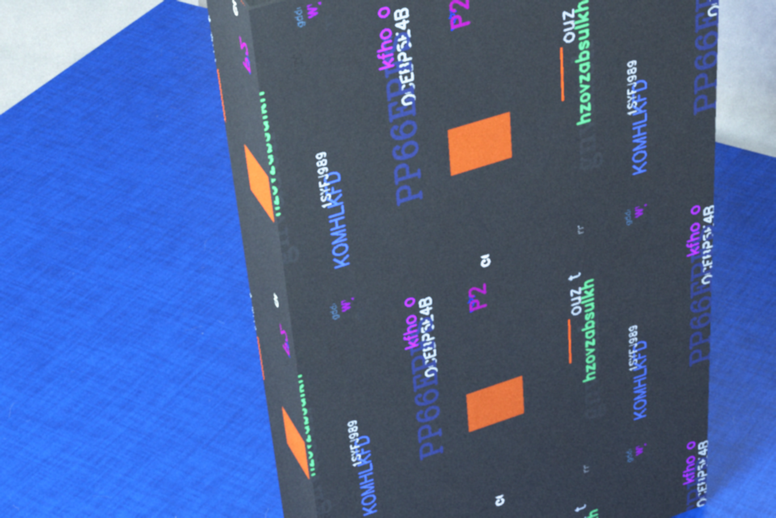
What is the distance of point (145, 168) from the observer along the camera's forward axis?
44.70 inches

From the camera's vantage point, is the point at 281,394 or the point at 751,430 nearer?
the point at 281,394

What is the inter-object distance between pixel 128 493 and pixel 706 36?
0.359 m

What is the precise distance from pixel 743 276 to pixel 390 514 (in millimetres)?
299

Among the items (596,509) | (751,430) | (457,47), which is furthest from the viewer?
(751,430)

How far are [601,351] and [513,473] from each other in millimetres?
65

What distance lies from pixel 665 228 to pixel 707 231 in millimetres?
21

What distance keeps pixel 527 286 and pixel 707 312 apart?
0.094m

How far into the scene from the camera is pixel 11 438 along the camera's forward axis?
94.5 cm

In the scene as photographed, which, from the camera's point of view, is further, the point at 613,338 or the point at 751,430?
the point at 751,430

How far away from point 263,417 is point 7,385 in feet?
0.454

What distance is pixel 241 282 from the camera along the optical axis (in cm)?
103.6

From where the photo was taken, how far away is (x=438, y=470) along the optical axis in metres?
0.789

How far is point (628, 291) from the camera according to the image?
30.67 inches

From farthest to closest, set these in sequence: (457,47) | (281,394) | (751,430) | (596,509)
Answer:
1. (751,430)
2. (596,509)
3. (281,394)
4. (457,47)

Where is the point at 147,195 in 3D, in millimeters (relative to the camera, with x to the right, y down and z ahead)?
(-139, -37, 1112)

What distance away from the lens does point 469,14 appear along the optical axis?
2.220ft

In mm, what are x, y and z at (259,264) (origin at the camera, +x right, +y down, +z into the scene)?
(-50, 2, 739)

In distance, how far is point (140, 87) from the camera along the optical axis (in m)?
1.213

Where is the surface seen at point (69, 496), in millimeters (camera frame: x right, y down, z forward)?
(-150, 112, 907)

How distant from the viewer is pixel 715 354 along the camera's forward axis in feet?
3.134

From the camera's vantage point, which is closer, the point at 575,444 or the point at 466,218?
the point at 466,218

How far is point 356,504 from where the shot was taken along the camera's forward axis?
78.0 centimetres
